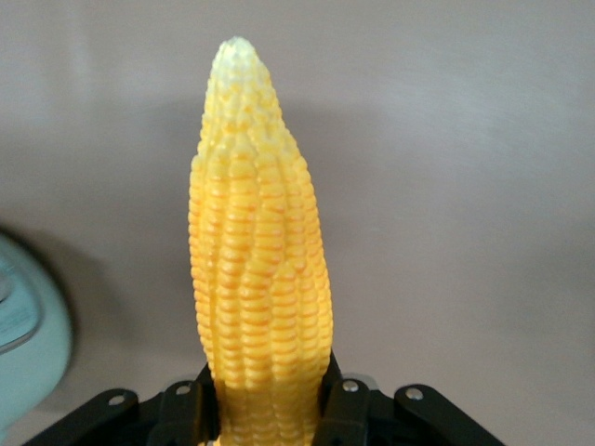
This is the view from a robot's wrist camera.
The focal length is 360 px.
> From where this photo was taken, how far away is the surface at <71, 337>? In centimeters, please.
Depth: 42.9 centimeters.
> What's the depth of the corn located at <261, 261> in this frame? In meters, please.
That's 0.112 meters.
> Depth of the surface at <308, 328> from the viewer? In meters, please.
0.119 meters or so.
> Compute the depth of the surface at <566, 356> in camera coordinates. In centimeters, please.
34.1 centimeters, roughly.
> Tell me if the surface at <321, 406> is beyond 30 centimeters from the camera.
No
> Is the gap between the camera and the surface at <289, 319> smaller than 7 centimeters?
No
